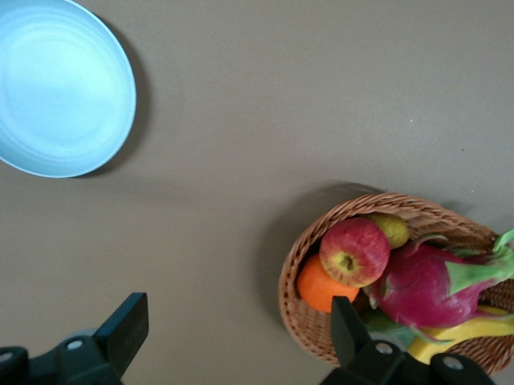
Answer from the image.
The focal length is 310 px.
- Would a small rightward shift of the gripper, as seen by the wrist camera, take it toward or away from the red apple?
A) toward
B) away from
- A) toward
- In the camera's view, which way, right or left, should the red apple be pushed to move it toward the gripper?
A) left
B) right
- A) left
